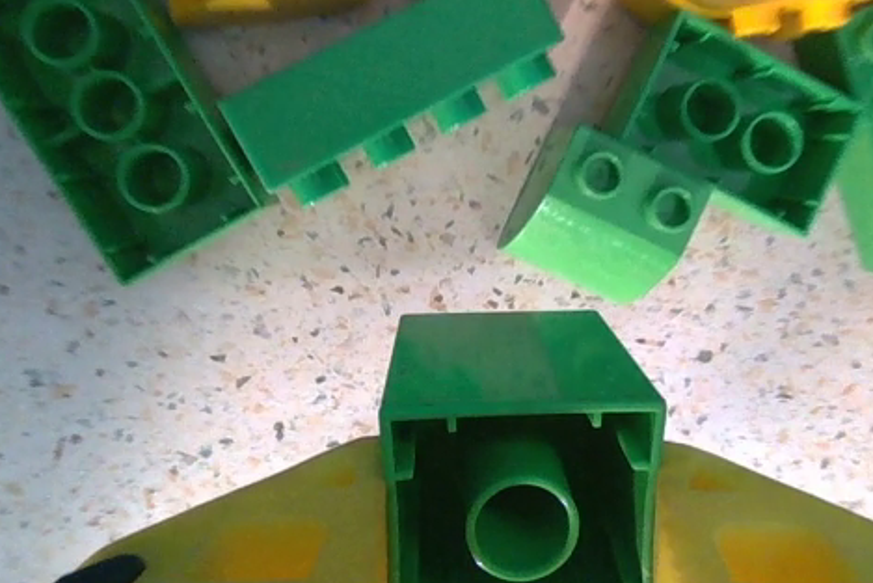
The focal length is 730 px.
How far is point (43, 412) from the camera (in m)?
0.16
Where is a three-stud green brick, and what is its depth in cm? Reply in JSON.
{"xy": [94, 88], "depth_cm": 13.7}
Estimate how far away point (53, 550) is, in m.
0.16
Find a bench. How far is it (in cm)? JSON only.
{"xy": [67, 386], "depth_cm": 16.0}
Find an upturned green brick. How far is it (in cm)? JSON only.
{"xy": [725, 127], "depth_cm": 15.5}
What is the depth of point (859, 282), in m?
0.18
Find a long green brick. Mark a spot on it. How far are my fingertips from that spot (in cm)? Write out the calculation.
Where the fingertips would meet: pixel (521, 485), depth: about 9.3 cm
Long green brick: pixel (391, 88), depth: about 13.5 cm
Ahead = object depth - fingertip depth = 13.5 - 9.3 = 4.2 cm
Right of the fingertips: about -2.4 cm
Down from the fingertips: about -5.8 cm
Straight-line distance = sqrt(ahead^2 + right^2 + down^2) = sqrt(4.2^2 + (-2.4)^2 + (-5.8)^2) = 7.6 cm
